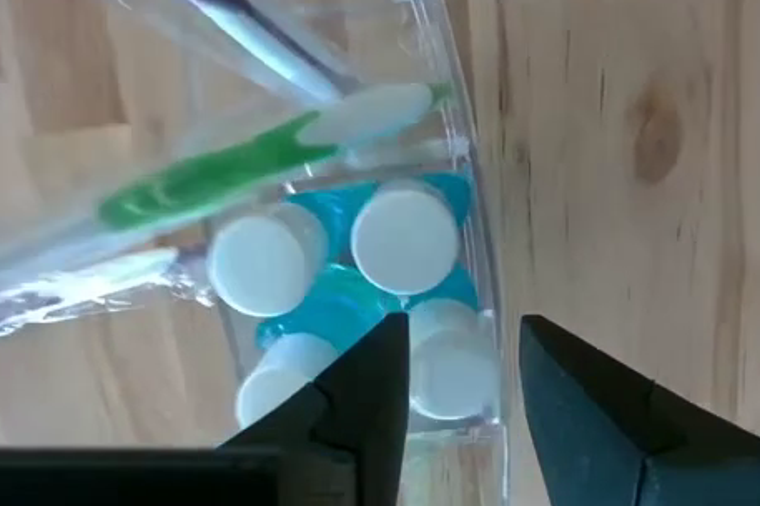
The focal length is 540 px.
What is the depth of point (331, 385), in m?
0.074
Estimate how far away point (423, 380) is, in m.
0.118
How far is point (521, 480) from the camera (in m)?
0.232
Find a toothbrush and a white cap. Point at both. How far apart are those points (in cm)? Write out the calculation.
Toothbrush: at (238, 9), depth ≈ 19.2 cm
White cap: at (404, 230), depth ≈ 11.0 cm
Gap in the image plane ≈ 10.3 cm
Depth gap = 19.2 − 11.0 = 8.2 cm
Straight-line distance = √(gap in the image plane² + depth gap²) = √(10.3² + 8.2²) = 13.2 cm
